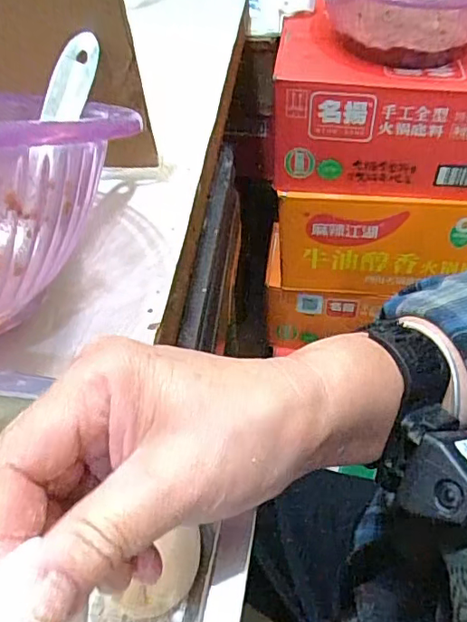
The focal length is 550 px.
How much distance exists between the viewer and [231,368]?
18.9 centimetres

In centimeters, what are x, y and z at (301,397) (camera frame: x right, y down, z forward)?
(2.4, 3.0, 19.1)

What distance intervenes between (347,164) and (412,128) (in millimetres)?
111

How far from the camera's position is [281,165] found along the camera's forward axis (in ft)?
2.855

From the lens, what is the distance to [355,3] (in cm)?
72.6

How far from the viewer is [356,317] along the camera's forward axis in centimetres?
106.7

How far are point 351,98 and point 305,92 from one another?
0.066 meters

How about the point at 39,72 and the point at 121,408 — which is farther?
the point at 39,72

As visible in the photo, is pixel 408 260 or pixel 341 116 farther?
pixel 408 260

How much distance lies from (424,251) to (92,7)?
0.690 meters

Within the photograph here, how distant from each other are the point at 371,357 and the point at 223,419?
0.274 feet

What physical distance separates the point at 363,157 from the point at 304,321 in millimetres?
379

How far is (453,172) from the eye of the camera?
0.820m

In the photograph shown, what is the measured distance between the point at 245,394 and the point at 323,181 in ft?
2.431

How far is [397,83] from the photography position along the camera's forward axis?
75.8 centimetres

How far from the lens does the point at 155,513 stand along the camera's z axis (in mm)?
166

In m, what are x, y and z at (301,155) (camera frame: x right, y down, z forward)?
(0.107, -0.241, 0.850)

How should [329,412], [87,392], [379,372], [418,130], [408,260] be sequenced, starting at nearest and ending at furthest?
[87,392] → [329,412] → [379,372] → [418,130] → [408,260]

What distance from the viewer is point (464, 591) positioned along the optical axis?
203mm

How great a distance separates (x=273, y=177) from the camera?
34.85 inches

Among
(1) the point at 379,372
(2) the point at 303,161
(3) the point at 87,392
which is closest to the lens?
(3) the point at 87,392

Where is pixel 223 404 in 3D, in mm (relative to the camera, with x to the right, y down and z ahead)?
(-3, 30, 178)

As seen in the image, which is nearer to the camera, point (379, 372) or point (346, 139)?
point (379, 372)
